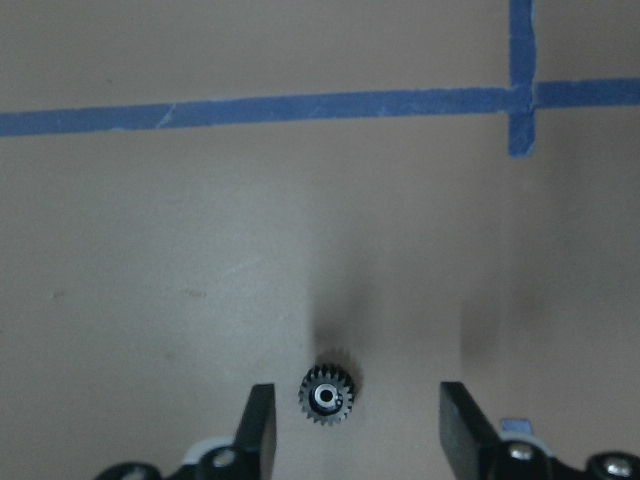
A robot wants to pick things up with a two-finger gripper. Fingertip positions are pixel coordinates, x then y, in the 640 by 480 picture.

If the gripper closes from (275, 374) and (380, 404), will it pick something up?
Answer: Yes

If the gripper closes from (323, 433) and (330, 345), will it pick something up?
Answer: Yes

